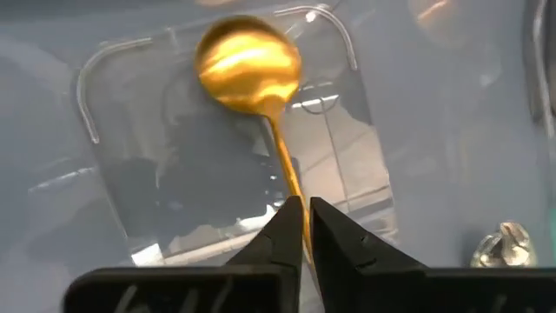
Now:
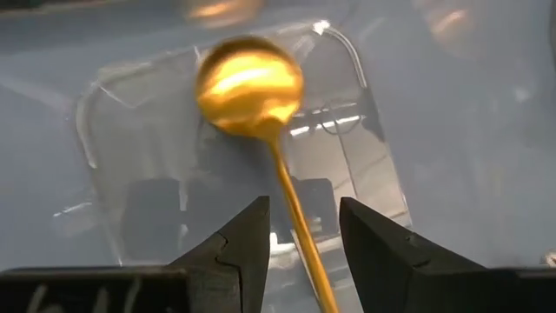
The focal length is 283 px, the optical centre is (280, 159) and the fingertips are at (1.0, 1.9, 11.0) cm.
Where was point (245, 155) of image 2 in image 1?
[237, 129]
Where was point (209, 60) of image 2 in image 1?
[208, 38]
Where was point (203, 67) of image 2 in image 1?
[202, 45]
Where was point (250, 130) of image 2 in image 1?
[251, 107]
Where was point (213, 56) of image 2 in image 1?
[211, 34]
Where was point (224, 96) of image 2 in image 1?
[224, 74]
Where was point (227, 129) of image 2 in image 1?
[229, 105]
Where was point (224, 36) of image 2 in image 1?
[221, 14]
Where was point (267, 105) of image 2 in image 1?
[266, 84]
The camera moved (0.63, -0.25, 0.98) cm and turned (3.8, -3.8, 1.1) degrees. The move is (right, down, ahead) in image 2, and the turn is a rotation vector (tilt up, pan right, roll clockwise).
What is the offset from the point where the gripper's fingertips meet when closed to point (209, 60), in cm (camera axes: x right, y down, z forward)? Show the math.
In image 1: (208, 38)
Lens distortion: small
Without the rotation = (208, 38) rotated by (-3.8, 3.8, -1.1) degrees = (227, 62)
Shift in x = 227 − 209 = 18 px
Pixels from centre = 227 − 280 = -53 px
Depth = (focal length × move right − pixels from centre × move ahead) ÷ shift = (283 × 0.63 − (-53) × 0.98) ÷ 18 = (178.29 − (-51.94)) ÷ 18 = 230.23 ÷ 18 = 12.8 cm
Right of the camera = (x − centre x) × depth ÷ focal length = (209 − 280) × 12.8 ÷ 283 = -3.2 cm
Down from the camera = (y − centre y) × depth ÷ focal length = (60 − 159) × 12.8 ÷ 283 = -4.5 cm
From the fingertips = (right, down, depth) − fingertips = (-3.2, -4.5, 12.8) − (1.0, 1.9, 11.0) = (-4.2, -6.4, 1.8) cm
Between the fingers? no
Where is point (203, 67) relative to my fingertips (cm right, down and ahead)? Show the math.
In image 1: (202, 45)
Lens distortion: small
Without the rotation = (202, 45) rotated by (-3.8, 3.8, -1.1) degrees = (222, 69)
Shift in x = 222 − 203 = 19 px
Pixels from centre = 222 − 280 = -58 px
Depth = (focal length × move right − pixels from centre × move ahead) ÷ shift = (283 × 0.63 − (-58) × 0.98) ÷ 19 = (178.29 − (-56.84)) ÷ 19 = 235.13 ÷ 19 = 12.4 cm
Right of the camera = (x − centre x) × depth ÷ focal length = (203 − 280) × 12.4 ÷ 283 = -3.4 cm
Down from the camera = (y − centre y) × depth ÷ focal length = (67 − 159) × 12.4 ÷ 283 = -4.0 cm
From the fingertips = (right, down, depth) − fingertips = (-3.4, -4.0, 12.4) − (1.0, 1.9, 11.0) = (-4.4, -5.9, 1.4) cm
Between the fingers? no
